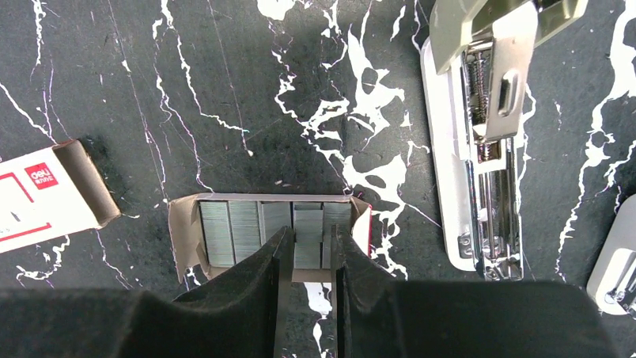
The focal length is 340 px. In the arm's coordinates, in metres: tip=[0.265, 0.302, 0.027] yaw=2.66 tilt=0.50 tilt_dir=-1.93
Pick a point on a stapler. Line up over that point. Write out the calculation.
Stapler: at (486, 32)
Going straight down, the gripper lands at: (311, 228)
Gap right in the image ≈ 0.050 m
Gap up in the image ≈ 0.078 m
Image right, in the arm's axes = (cos(yaw), sin(yaw)) = (cos(2.66), sin(2.66)) = (-0.886, 0.463)
Image up, in the arm's axes = (-sin(yaw), cos(yaw)) = (-0.463, -0.886)
Move = gap right × image right + gap up × image up = 0.050 × (-0.886, 0.463) + 0.078 × (-0.463, -0.886) = (-0.080, -0.046) m
Goal = tip + move = (0.265, 0.302) + (-0.080, -0.046) = (0.185, 0.256) m
Distance to move = √((-0.080)² + (-0.046)²) = 0.092 m
Lined up before moving (within 0.02 m)? 0.092 ≥ 0.02, so no
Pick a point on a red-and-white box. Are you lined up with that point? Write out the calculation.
Red-and-white box: at (54, 202)
Going straight down, the gripper lands at: (311, 228)
Gap right in the image ≈ -0.107 m
Gap up in the image ≈ 0.016 m
Image right, in the arm's axes = (cos(yaw), sin(yaw)) = (cos(2.66), sin(2.66)) = (-0.886, 0.463)
Image up, in the arm's axes = (-sin(yaw), cos(yaw)) = (-0.463, -0.886)
Move = gap right × image right + gap up × image up = -0.107 × (-0.886, 0.463) + 0.016 × (-0.463, -0.886) = (0.087, -0.064) m
Goal = tip + move = (0.265, 0.302) + (0.087, -0.064) = (0.352, 0.238) m
Distance to move = √(0.087² + (-0.064)²) = 0.108 m
Lined up (within 0.02 m)? 0.108 ≥ 0.02, so no
